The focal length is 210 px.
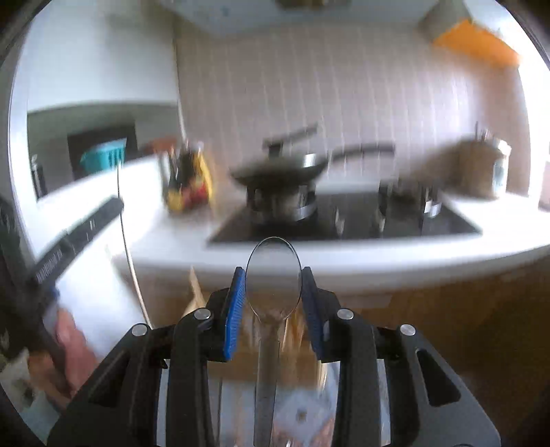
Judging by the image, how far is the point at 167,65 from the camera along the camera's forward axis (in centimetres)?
70.7

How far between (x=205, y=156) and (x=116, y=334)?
0.859 meters

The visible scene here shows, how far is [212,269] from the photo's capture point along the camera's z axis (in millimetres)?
417

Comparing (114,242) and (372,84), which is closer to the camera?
(114,242)

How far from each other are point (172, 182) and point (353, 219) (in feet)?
2.230

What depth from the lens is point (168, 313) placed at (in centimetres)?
56.0

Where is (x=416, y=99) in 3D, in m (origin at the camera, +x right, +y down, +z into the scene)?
(0.616, -0.538, 0.640)

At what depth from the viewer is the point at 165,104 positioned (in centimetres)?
78.0

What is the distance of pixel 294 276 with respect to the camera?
128 mm

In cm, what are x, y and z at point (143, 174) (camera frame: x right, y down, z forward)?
(-50.0, -19.0, 68.0)

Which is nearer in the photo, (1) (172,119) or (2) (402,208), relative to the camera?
(2) (402,208)

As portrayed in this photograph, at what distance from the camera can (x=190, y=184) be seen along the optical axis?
0.829m

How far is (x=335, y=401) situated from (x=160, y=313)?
0.584 m

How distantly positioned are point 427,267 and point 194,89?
1114 millimetres

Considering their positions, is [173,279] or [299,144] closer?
[173,279]

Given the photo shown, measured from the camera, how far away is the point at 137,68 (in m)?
0.538

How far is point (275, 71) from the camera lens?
0.732 meters

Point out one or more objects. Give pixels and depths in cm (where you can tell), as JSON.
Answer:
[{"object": "bottles", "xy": [187, 182], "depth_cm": 80.5}, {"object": "desk", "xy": [343, 250], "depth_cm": 40.9}, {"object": "stove", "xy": [343, 219]}, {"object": "jar", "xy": [481, 172]}, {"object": "wok", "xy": [280, 172], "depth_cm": 50.9}]
